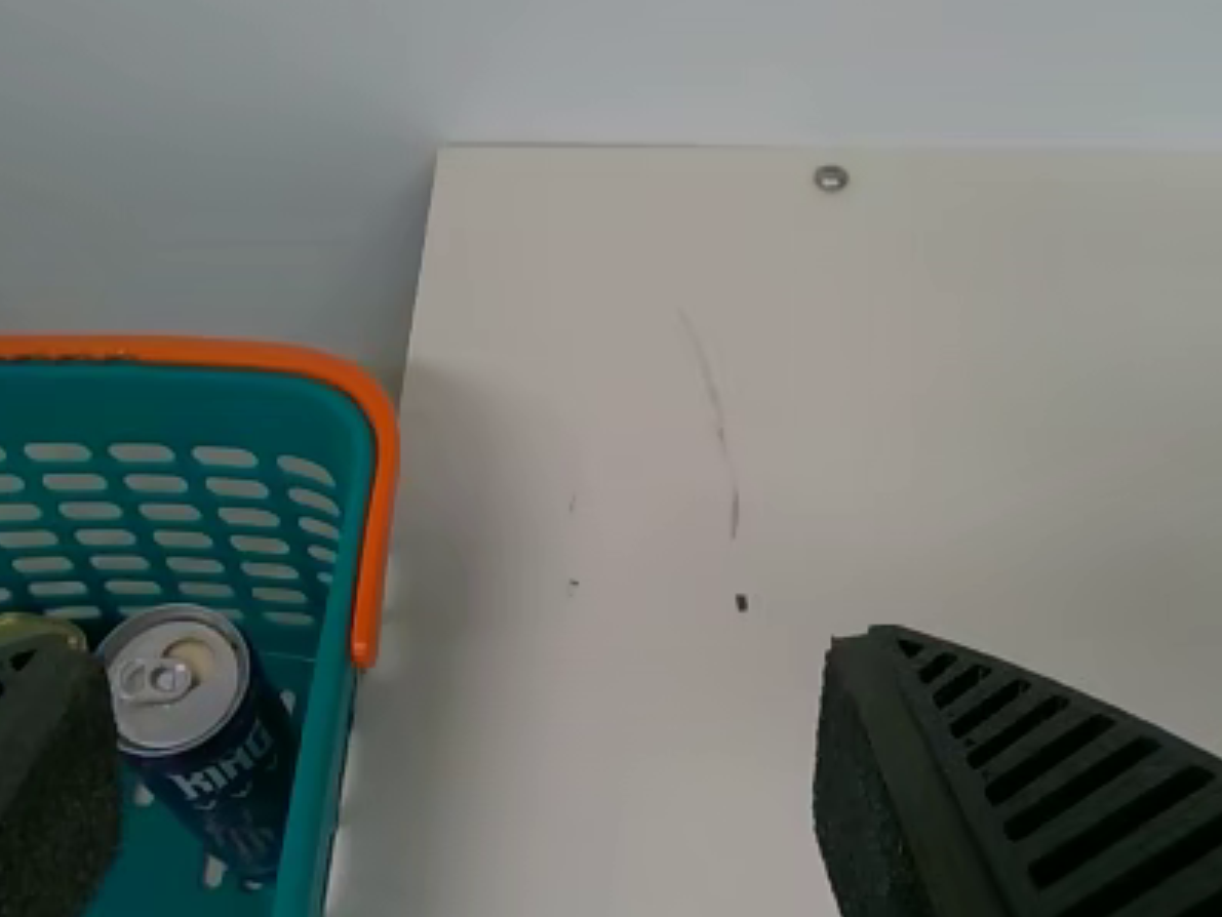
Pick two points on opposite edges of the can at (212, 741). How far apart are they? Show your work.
Real span ≈ 5.2 cm
Edges: (142, 781), (282, 702)
Span in the image = √((282 - 142)² + (781 - 702)²) = 161 px
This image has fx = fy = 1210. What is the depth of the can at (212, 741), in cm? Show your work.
Depth = focal length · real span / span in the image = 1210 · 5.2 / 161 = 39.1 cm
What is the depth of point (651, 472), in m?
0.438
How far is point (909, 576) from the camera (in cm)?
41.2
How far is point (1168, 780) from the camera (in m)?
0.089
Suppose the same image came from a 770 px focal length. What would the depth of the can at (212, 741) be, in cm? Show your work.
Depth = focal length · real span / span in the image = 770 · 5.2 / 161 = 24.9 cm
